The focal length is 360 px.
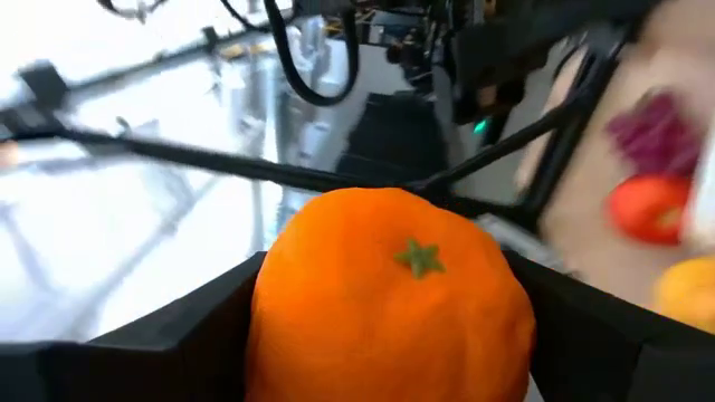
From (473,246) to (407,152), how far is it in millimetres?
4598

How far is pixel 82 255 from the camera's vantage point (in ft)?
8.668

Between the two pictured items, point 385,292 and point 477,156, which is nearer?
point 385,292

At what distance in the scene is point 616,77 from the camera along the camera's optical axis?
0.514m

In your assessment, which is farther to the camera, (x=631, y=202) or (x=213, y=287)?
(x=631, y=202)

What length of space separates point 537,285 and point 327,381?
5.3 centimetres

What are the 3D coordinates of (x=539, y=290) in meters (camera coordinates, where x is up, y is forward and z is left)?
(-0.021, 0.084, -0.043)

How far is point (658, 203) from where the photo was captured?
0.334 m

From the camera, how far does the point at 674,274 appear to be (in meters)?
0.283

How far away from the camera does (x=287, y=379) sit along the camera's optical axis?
70 millimetres

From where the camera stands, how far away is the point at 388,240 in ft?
0.260

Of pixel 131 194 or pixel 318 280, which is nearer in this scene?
pixel 318 280

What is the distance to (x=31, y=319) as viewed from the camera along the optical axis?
240.2 cm

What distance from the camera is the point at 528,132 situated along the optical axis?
1.948ft

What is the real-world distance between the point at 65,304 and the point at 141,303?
52.9 cm

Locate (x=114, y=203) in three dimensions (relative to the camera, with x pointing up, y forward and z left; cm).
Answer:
(-0.4, 281.2, 188.0)

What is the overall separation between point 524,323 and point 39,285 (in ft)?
10.783
